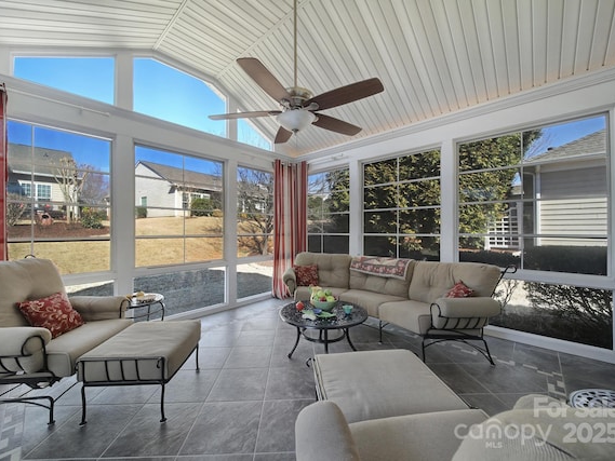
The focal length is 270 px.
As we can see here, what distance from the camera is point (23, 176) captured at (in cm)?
265

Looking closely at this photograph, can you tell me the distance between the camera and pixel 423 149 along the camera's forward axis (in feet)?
13.0

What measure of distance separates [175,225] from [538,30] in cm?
465

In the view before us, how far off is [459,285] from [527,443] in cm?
272

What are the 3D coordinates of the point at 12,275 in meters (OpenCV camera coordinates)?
(-2.30, 0.35, 1.99)

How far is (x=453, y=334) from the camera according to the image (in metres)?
2.66

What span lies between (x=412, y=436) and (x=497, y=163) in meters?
3.45

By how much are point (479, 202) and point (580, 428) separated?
3.50 metres

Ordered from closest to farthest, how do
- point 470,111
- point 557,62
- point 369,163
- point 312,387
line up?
point 312,387
point 557,62
point 470,111
point 369,163

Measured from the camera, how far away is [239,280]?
470 cm

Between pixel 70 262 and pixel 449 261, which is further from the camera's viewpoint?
pixel 449 261

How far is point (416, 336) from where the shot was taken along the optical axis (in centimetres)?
328

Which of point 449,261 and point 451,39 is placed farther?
point 449,261

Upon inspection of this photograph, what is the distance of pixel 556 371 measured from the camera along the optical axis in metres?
2.47

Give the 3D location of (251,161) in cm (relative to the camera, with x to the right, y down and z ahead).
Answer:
(-102, -124, 472)

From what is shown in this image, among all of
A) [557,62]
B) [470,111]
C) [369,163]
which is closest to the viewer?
[557,62]

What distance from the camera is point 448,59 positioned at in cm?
299

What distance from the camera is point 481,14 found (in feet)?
8.34

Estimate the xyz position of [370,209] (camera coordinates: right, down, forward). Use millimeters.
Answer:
(1070, -355, 4612)

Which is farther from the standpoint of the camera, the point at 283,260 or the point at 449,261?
the point at 283,260

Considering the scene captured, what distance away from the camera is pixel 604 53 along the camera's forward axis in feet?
8.34

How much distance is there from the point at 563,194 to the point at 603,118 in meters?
0.80

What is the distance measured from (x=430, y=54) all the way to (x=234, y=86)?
285 centimetres
